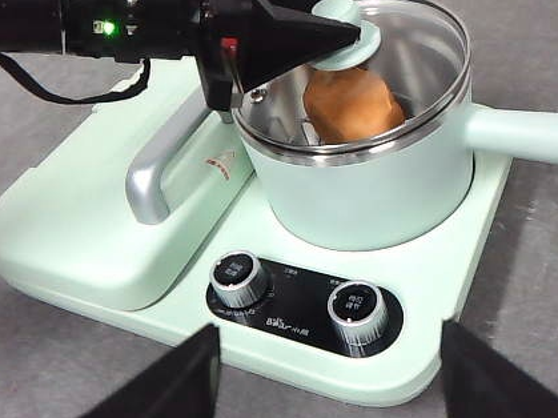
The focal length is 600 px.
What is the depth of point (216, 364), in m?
0.119
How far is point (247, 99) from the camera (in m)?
0.391
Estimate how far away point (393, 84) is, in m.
0.434
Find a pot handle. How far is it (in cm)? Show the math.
Pixel: (557, 139)
Edge pixels: (534, 159), (541, 112)
Size in pixels = sqrt((541 - 534)**2 + (159 - 112)**2) = 48 px
Physical size ~ 2.8 cm
Depth = focal length * physical size / size in pixels = 600 * 2.8 / 48 = 35.0 cm
